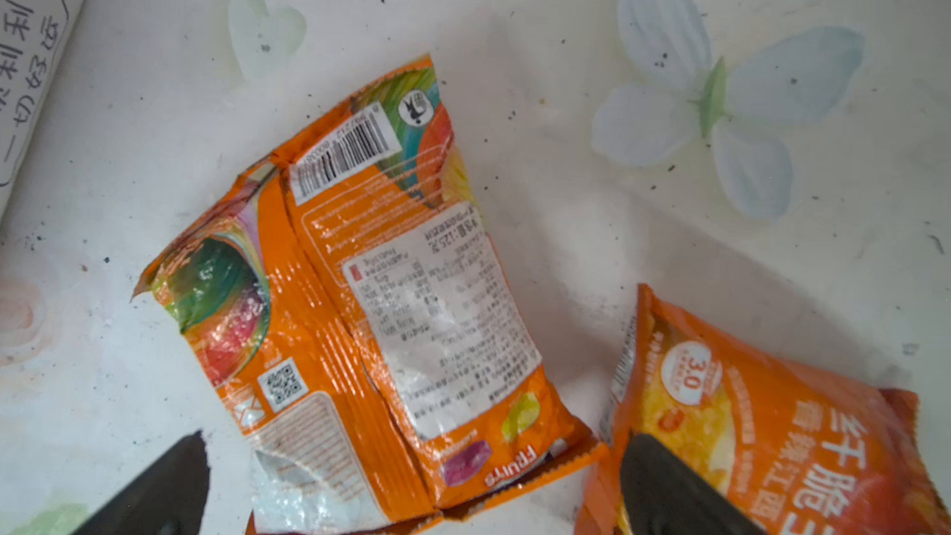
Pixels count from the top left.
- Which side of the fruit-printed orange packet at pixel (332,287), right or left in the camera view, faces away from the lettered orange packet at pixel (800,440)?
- left
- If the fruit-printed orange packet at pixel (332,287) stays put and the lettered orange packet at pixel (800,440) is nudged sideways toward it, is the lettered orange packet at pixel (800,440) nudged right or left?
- left
